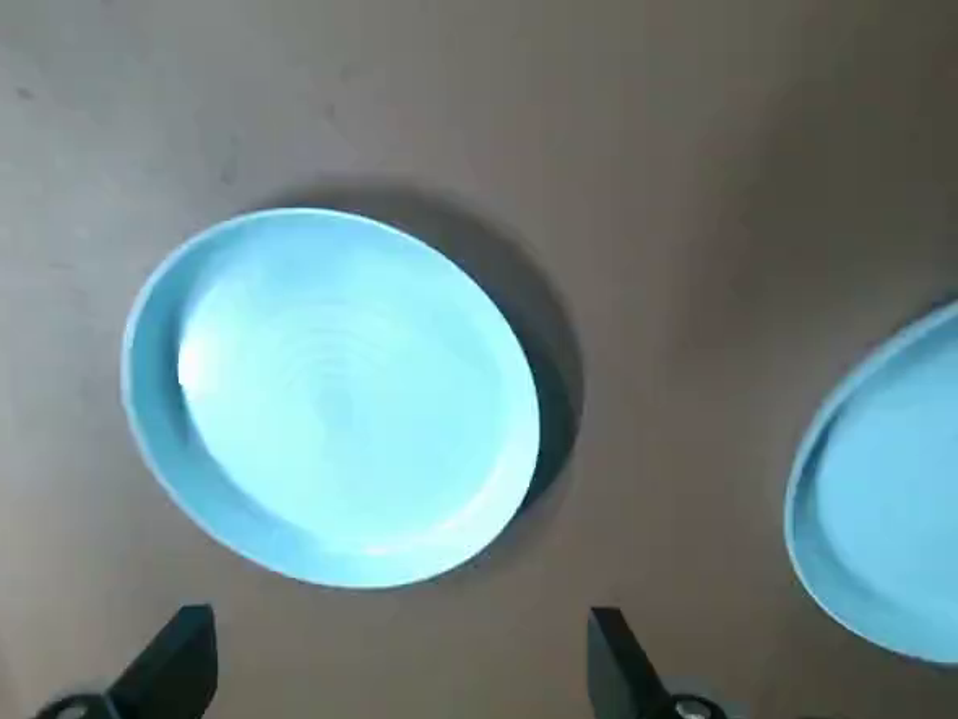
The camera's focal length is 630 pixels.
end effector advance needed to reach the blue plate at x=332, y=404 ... 15 centimetres
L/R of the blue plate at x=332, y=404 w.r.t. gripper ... left
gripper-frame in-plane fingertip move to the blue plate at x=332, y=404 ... left by 4 centimetres, then up by 3 centimetres
